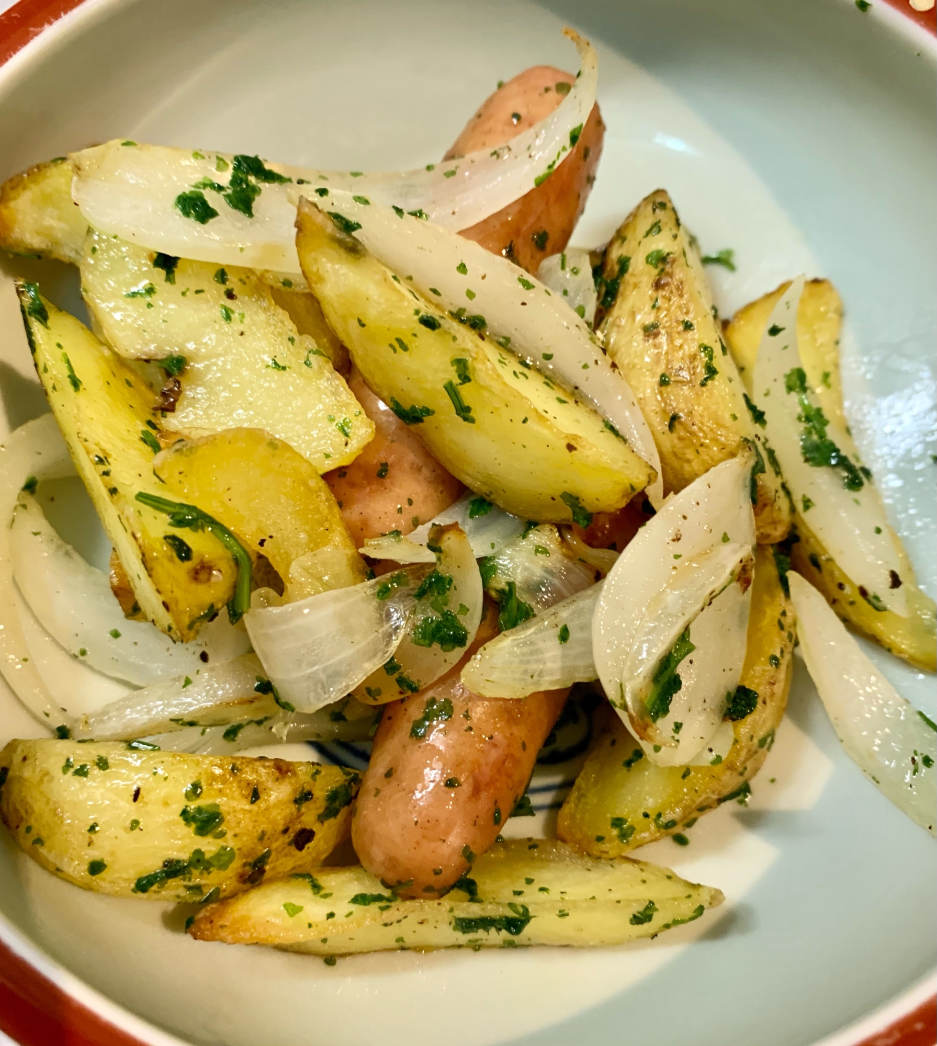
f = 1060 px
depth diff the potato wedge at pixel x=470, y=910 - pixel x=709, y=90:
-4.5 cm
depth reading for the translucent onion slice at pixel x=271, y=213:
14.9 cm
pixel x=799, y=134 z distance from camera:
19.2 cm
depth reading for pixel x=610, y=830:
15.7 cm
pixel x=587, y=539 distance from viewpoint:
16.0 cm
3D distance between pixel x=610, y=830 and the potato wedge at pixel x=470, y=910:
2.4 cm
